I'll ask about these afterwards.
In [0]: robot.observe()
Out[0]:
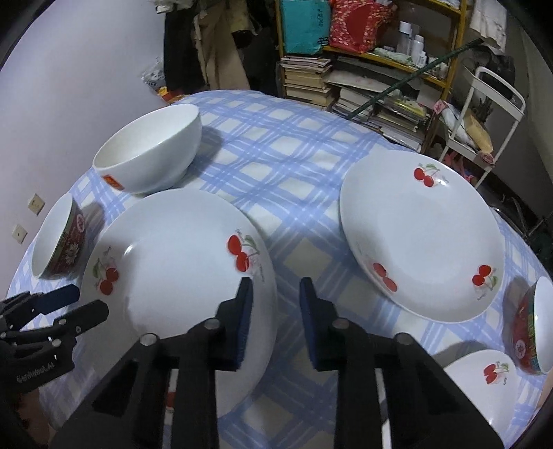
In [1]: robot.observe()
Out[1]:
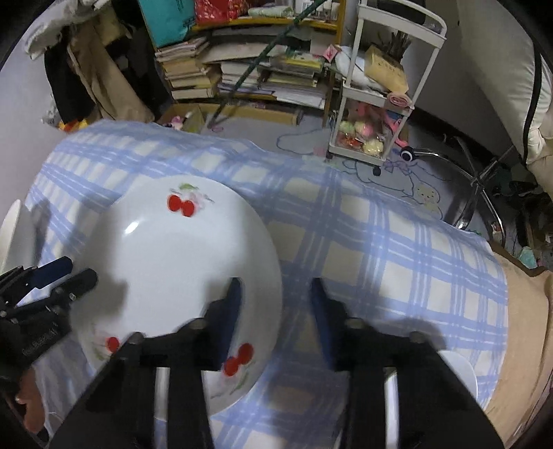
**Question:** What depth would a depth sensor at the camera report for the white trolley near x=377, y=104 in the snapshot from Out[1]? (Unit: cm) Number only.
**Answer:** 43.4

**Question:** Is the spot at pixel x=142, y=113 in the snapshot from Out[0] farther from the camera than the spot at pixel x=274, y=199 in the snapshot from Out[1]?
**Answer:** yes

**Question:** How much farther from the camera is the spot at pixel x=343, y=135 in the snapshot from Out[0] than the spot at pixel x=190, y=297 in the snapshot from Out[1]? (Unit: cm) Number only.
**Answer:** 9.9

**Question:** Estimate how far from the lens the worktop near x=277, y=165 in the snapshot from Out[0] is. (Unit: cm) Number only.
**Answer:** 21.7

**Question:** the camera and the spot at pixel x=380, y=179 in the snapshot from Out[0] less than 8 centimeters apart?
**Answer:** no

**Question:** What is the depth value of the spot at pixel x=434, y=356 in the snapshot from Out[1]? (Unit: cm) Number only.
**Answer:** 5.1

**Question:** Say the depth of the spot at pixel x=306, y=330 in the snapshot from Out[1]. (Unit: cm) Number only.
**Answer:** 13.4

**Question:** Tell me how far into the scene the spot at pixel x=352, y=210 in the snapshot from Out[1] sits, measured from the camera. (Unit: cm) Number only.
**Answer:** 17.3

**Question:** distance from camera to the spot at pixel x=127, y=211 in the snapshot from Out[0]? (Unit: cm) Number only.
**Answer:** 16.9

